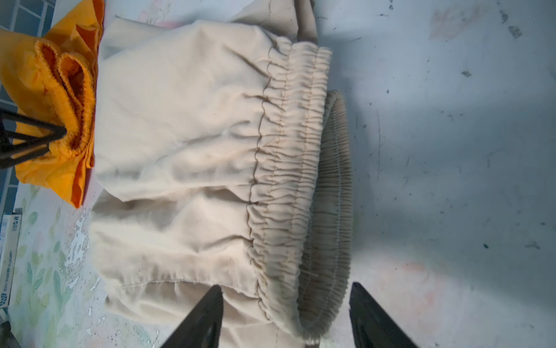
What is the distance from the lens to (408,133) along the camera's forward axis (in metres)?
0.143

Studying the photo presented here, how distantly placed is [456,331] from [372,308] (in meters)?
0.097

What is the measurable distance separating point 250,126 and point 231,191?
1.68 inches

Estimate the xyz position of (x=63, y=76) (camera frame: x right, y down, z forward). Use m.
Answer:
(-0.340, -0.151, 0.305)

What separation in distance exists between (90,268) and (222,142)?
0.337 metres

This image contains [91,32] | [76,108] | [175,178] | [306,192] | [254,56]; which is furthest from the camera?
[91,32]

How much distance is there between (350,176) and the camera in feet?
0.447

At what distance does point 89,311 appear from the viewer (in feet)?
0.943

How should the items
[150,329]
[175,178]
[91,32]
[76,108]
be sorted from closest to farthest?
[175,178], [150,329], [76,108], [91,32]

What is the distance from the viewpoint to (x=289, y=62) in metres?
0.126

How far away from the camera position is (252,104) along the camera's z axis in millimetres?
131

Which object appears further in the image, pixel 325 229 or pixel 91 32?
pixel 91 32

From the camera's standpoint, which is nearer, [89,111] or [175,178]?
[175,178]

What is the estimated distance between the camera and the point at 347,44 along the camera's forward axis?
6.64 inches

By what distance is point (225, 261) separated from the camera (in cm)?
13.9

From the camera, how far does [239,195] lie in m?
0.128

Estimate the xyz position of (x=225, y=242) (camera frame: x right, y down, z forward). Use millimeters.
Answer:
(-38, 40, 133)

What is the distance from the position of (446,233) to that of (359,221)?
0.053 m

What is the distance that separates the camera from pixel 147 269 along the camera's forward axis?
18.1cm

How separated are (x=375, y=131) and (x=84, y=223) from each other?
0.445m

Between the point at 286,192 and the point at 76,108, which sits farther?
the point at 76,108

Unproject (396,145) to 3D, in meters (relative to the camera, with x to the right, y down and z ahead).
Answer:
(0.085, -0.024, 0.145)

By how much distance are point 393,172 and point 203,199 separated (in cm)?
14.0
